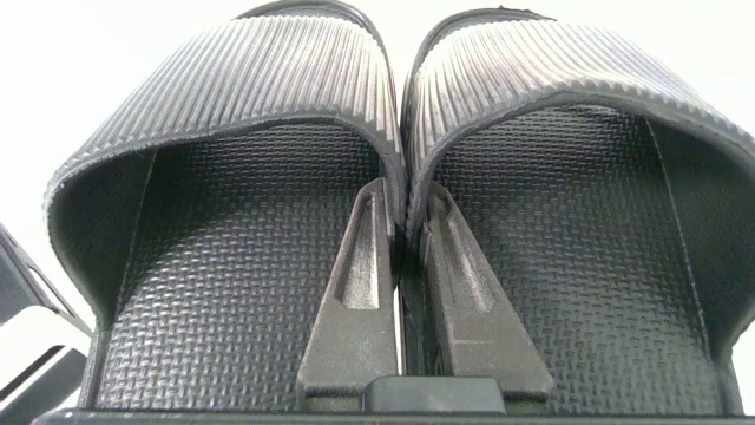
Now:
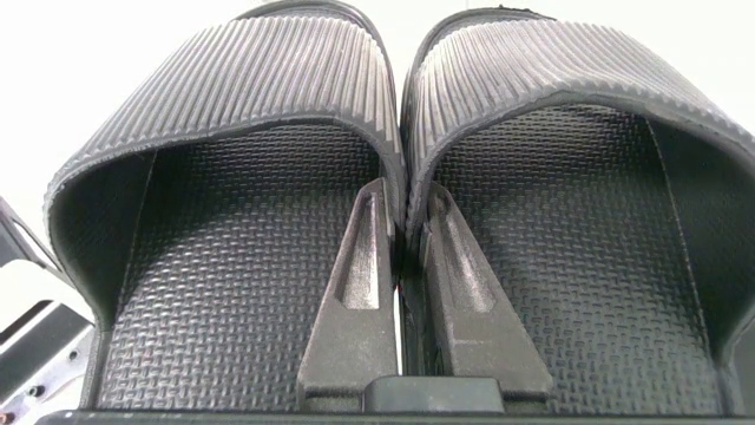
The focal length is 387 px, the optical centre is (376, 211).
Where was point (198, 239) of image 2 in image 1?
moved
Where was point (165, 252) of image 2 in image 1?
moved
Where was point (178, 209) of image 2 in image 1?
moved
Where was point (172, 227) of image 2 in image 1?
moved
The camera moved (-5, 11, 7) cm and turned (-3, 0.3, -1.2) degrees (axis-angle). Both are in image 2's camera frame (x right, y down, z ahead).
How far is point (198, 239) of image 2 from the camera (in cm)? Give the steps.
Match in image 1: it moved, so can't triangulate
Depth ≈ 12.5 cm
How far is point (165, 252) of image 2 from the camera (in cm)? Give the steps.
Match in image 1: it moved, so can't triangulate
Depth ≈ 12.3 cm
